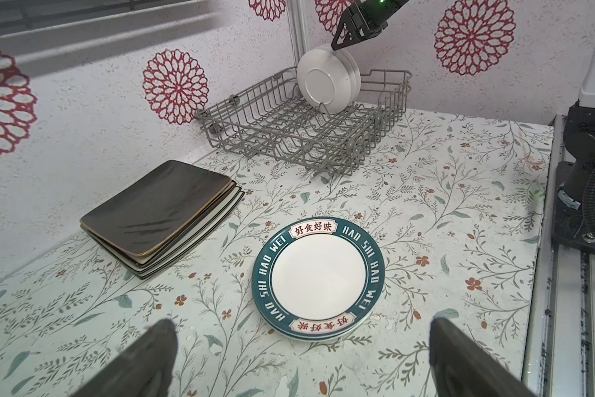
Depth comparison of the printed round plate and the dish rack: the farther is the dish rack.
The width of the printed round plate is 17.7 centimetres.
